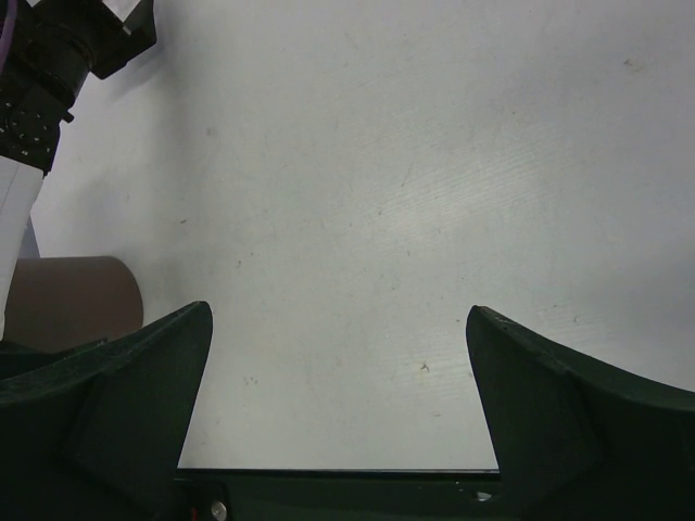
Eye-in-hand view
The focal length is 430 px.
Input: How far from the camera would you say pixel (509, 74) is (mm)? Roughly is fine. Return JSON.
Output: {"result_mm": 369}
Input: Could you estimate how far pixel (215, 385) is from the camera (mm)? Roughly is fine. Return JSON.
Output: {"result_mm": 586}
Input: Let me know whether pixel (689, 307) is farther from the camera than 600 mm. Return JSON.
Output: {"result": false}
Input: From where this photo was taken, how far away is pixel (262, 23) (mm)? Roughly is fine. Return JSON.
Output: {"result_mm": 492}
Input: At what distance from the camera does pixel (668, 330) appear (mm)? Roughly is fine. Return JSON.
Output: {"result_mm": 330}
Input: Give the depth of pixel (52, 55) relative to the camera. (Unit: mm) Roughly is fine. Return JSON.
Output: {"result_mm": 426}
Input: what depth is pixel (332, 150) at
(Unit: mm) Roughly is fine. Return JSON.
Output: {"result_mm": 461}
